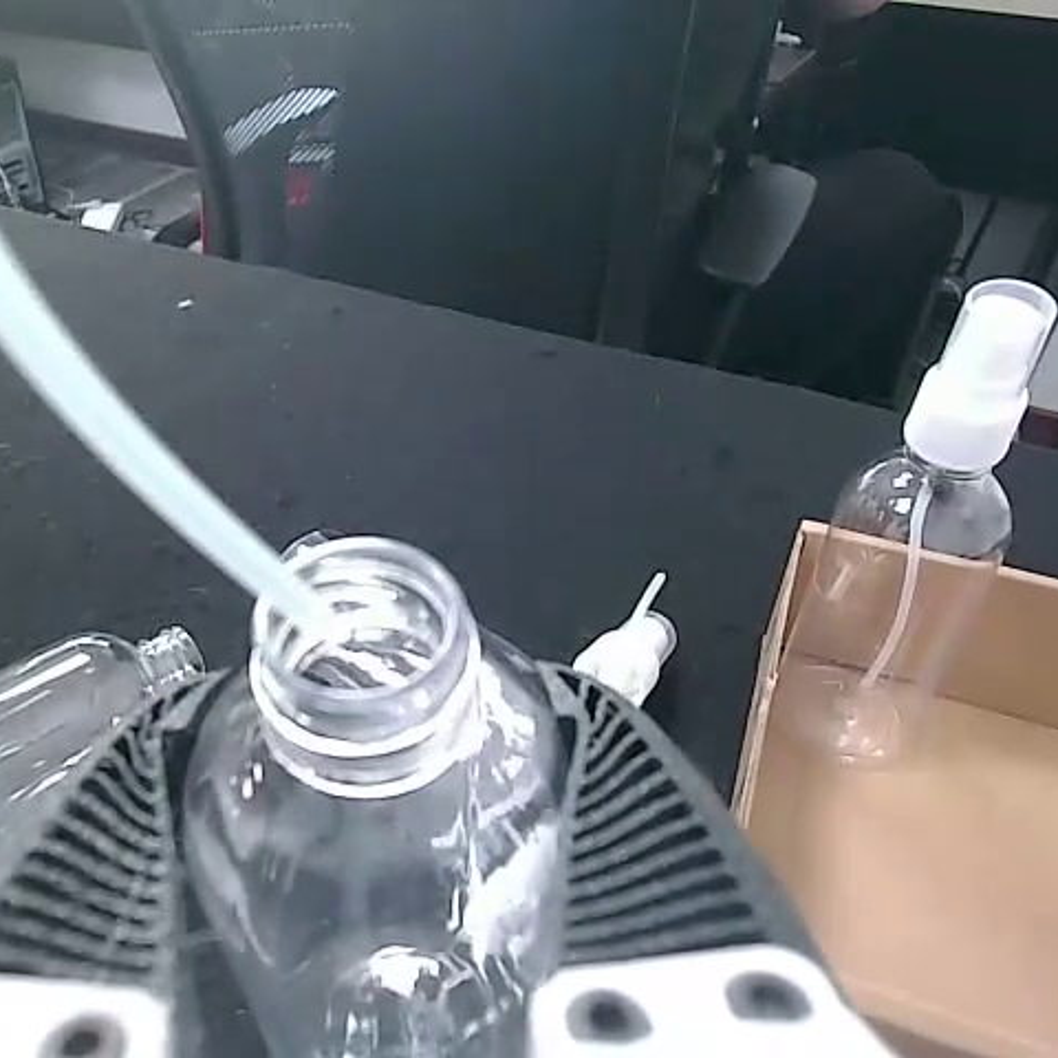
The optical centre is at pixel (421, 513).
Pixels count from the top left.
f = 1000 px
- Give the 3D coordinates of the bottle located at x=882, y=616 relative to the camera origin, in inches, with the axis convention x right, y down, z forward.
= [4.7, 1.0, 10.3]
